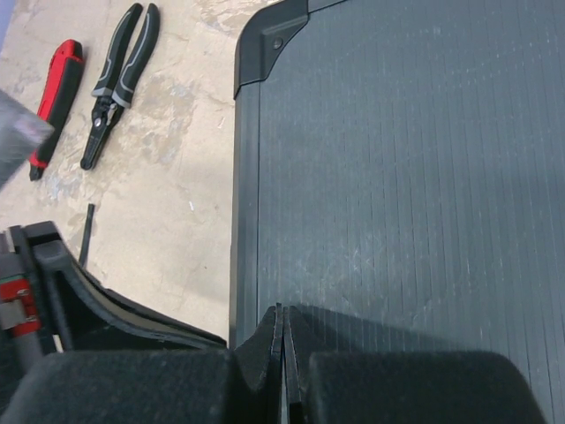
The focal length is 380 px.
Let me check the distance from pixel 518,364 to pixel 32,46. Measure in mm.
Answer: 624 mm
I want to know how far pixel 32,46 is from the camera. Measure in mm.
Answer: 500 mm
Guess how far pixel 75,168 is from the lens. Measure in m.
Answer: 0.412 m
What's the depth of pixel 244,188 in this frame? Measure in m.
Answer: 0.173 m
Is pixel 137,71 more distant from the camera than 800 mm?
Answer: no
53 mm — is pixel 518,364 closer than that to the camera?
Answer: yes
